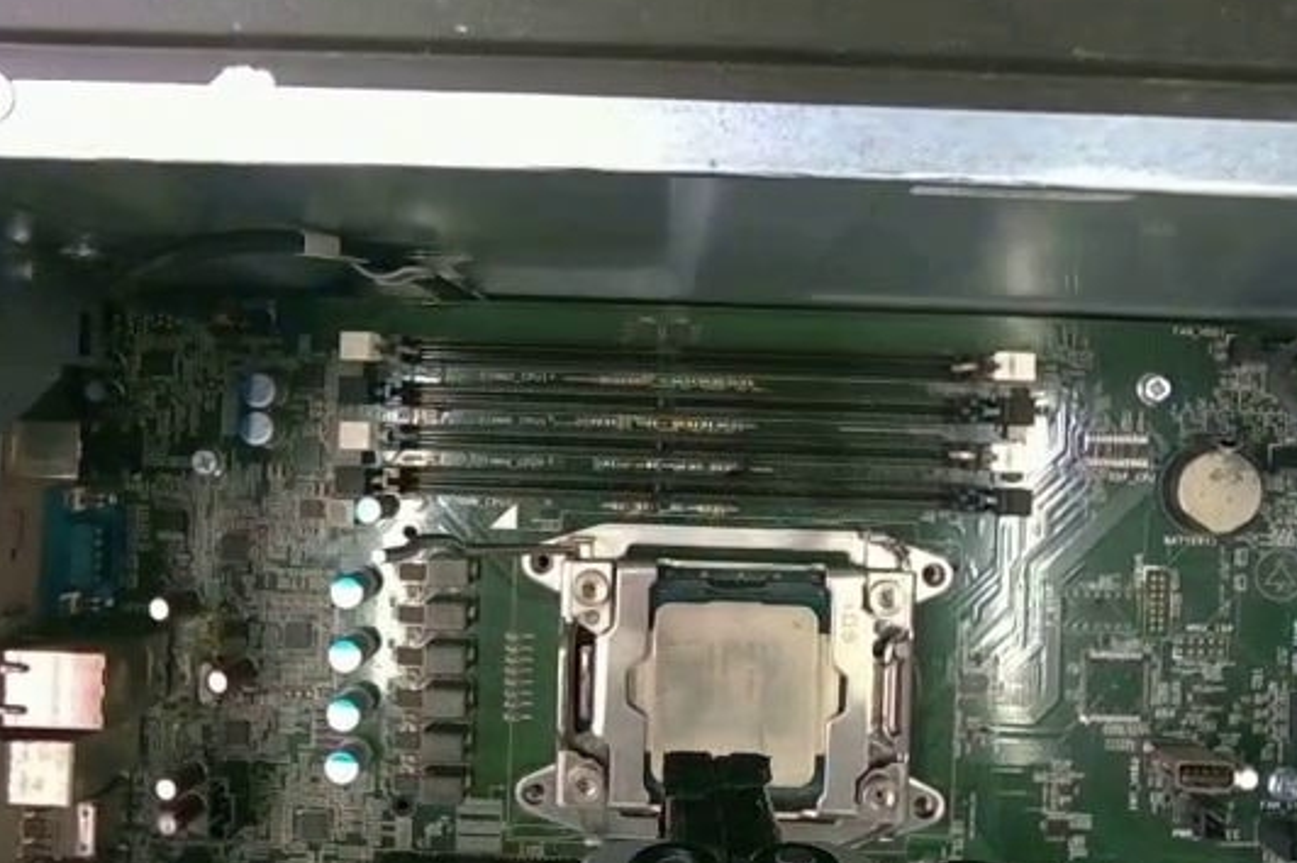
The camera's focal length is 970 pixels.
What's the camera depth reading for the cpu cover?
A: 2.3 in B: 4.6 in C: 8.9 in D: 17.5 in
C: 8.9 in
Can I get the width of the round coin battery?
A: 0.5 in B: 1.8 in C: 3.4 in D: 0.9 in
D: 0.9 in
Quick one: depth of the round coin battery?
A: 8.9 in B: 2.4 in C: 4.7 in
A: 8.9 in
